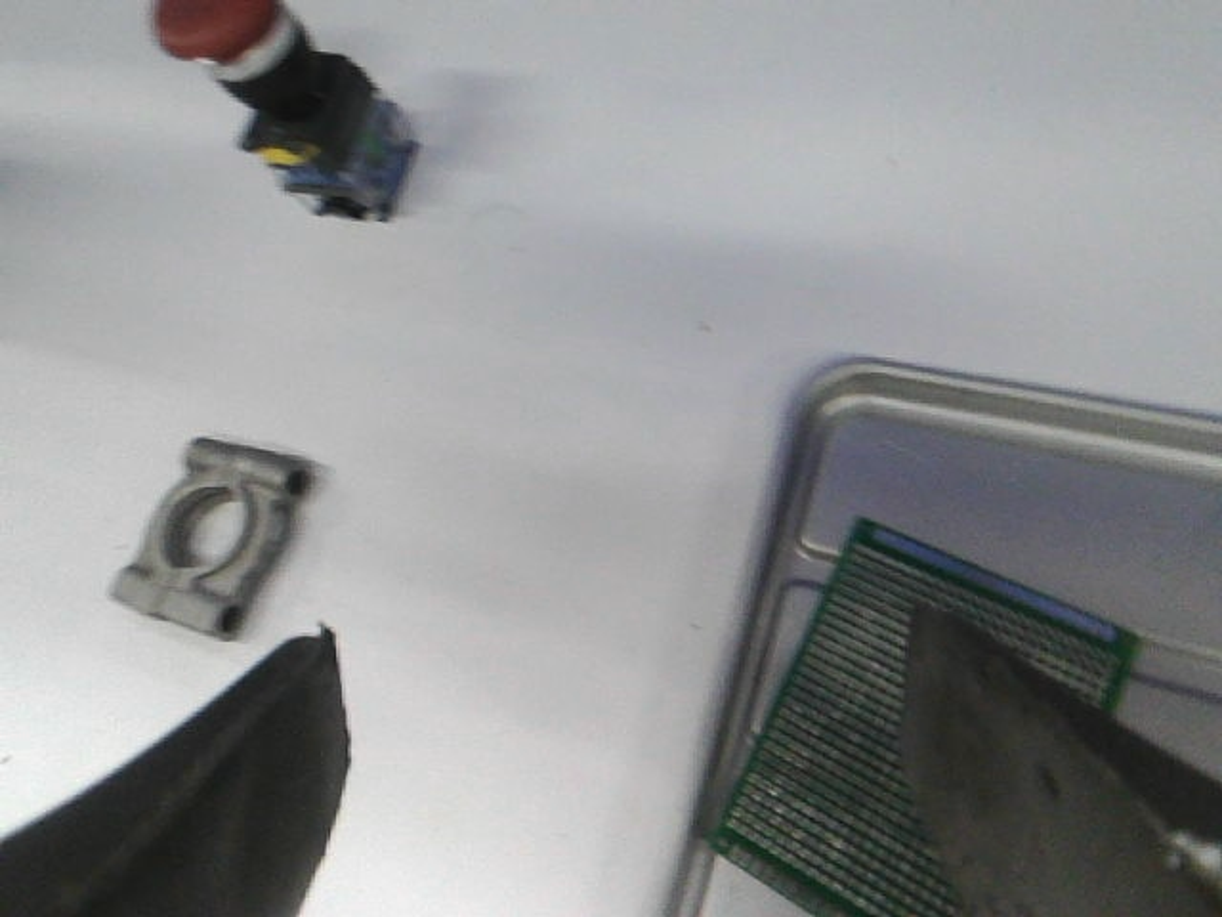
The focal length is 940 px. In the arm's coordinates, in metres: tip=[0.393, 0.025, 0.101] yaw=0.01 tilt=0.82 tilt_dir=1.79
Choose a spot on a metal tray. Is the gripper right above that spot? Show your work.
Metal tray: pixel (1083, 497)
Where the gripper would land: (731, 777)
Error right in the picture ≈ 0.083 m
Error up in the picture ≈ 0.055 m
Picture right, in the arm's axes = (cos(yaw), sin(yaw)) = (cos(0.01), sin(0.01)) = (1.000, 0.010)
Picture up, in the arm's axes = (-sin(yaw), cos(yaw)) = (-0.010, 1.000)
Move = error right * picture right + error up * picture up = 0.083 * (1.000, 0.010) + 0.055 * (-0.010, 1.000) = (0.082, 0.056) m
Goal = tip + move = (0.393, 0.025) + (0.082, 0.056) = (0.475, 0.081) m
Distance to move = sqrt(0.082^2 + 0.056^2) = 0.099 m
Lined up (within 0.02 m)? 0.099 >= 0.02, so no
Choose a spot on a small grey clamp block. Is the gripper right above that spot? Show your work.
Small grey clamp block: pixel (167, 583)
Where the gripper would land: (731, 777)
Error right in the picture ≈ -0.149 m
Error up in the picture ≈ 0.055 m
Picture right, in the arm's axes = (cos(yaw), sin(yaw)) = (cos(0.01), sin(0.01)) = (1.000, 0.010)
Picture up, in the arm's axes = (-sin(yaw), cos(yaw)) = (-0.010, 1.000)
Move = error right * picture right + error up * picture up = -0.149 * (1.000, 0.010) + 0.055 * (-0.010, 1.000) = (-0.150, 0.054) m
Goal = tip + move = (0.393, 0.025) + (-0.150, 0.054) = (0.243, 0.079) m
Distance to move = sqrt((-0.150)^2 + 0.054^2) = 0.159 m
Lined up (within 0.02 m)? 0.159 >= 0.02, so no
